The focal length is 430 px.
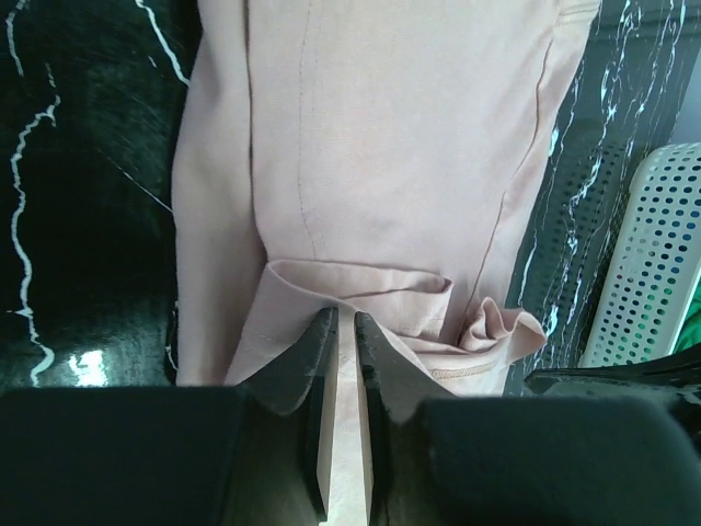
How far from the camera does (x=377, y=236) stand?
0.187 m

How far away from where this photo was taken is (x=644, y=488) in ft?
0.098

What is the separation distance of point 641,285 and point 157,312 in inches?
19.69

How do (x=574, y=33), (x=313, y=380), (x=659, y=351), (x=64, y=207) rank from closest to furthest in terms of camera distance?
1. (x=313, y=380)
2. (x=64, y=207)
3. (x=574, y=33)
4. (x=659, y=351)

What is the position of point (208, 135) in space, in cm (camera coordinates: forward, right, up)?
(12.8, -4.3, 4.0)

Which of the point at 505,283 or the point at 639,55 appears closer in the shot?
the point at 505,283

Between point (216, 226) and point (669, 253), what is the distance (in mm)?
478

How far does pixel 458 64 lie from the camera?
0.197 meters

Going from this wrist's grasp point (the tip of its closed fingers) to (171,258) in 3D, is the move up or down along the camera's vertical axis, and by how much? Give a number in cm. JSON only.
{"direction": "up", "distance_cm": 2.2}

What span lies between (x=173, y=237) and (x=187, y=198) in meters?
0.015

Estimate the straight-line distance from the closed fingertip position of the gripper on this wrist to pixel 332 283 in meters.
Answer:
0.024

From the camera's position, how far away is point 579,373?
0.883 feet

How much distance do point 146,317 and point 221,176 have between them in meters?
0.053

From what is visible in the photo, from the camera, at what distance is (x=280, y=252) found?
15.3 cm

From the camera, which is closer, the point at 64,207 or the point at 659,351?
the point at 64,207

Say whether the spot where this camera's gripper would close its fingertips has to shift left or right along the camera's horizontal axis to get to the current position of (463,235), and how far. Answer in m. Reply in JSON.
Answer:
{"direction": "right", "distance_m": 0.063}

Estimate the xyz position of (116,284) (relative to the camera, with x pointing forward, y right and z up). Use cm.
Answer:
(13.1, -7.3, -0.5)

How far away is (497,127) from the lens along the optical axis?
23.1 cm

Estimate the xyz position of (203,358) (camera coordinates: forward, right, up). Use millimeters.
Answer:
(146, -51, -31)

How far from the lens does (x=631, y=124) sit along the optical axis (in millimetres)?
417

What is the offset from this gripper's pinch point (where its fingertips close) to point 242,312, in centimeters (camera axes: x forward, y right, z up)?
(0.2, -3.7, 0.3)

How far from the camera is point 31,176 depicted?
0.109 meters

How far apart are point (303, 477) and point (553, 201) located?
332mm

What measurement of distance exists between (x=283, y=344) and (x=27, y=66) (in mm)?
105

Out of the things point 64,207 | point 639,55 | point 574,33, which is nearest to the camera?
point 64,207

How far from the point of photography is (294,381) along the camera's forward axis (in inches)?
3.29

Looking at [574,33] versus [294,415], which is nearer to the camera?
[294,415]
